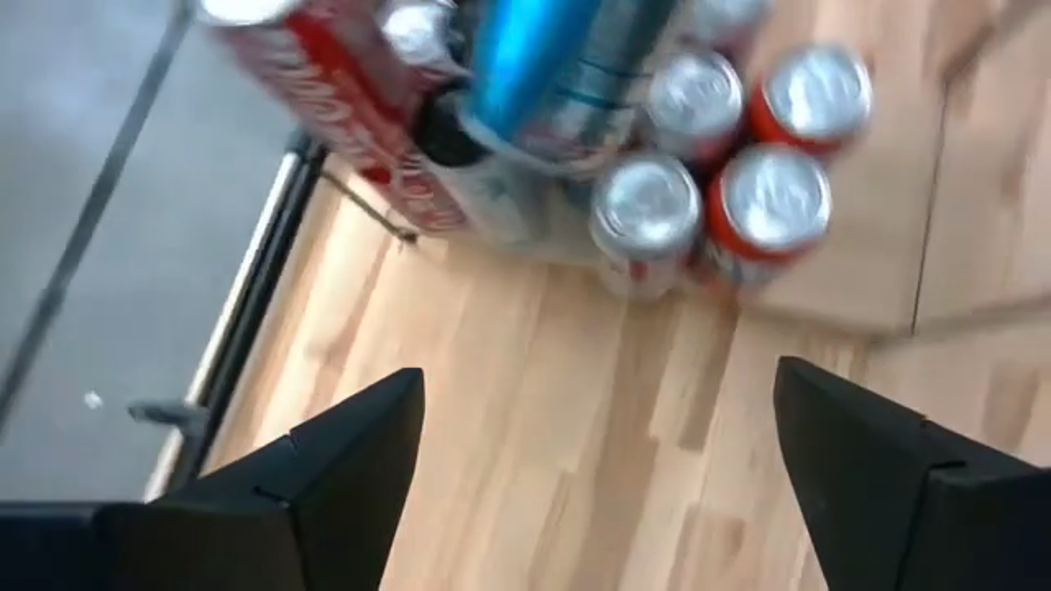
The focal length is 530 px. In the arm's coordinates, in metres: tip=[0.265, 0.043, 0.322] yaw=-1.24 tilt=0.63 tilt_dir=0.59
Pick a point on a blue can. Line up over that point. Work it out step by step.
Blue can: pixel (567, 51)
Going straight down, the gripper lands at: (618, 426)
Offset right in the picture ~ -0.004 m
Offset up in the picture ~ 0.111 m
Picture right, in the arm's axes = (cos(yaw), sin(yaw)) = (cos(-1.24), sin(-1.24)) = (0.325, -0.946)
Picture up, in the arm's axes = (-sin(yaw), cos(yaw)) = (0.946, 0.325)
Move = offset right * picture right + offset up * picture up = -0.004 * (0.325, -0.946) + 0.111 * (0.946, 0.325) = (0.104, 0.040) m
New position = tip + move = (0.265, 0.043) + (0.104, 0.040) = (0.369, 0.083) m
Length of the move = sqrt(0.104**2 + 0.040**2) = 0.111 m
Already lined up (within 0.02 m)? 0.111 >= 0.02, so no
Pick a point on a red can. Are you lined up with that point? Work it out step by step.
Red can: pixel (812, 99)
Going straight down, the gripper lands at: (618, 426)
Offset right in the picture ~ 0.114 m
Offset up in the picture ~ 0.166 m
Picture right, in the arm's axes = (cos(yaw), sin(yaw)) = (cos(-1.24), sin(-1.24)) = (0.325, -0.946)
Picture up, in the arm's axes = (-sin(yaw), cos(yaw)) = (0.946, 0.325)
Move = offset right * picture right + offset up * picture up = 0.114 * (0.325, -0.946) + 0.166 * (0.946, 0.325) = (0.194, -0.054) m
New position = tip + move = (0.265, 0.043) + (0.194, -0.054) = (0.459, -0.011) m
Length of the move = sqrt(0.194**2 + (-0.054)**2) = 0.201 m
Lined up (within 0.02 m)? 0.201 >= 0.02, so no
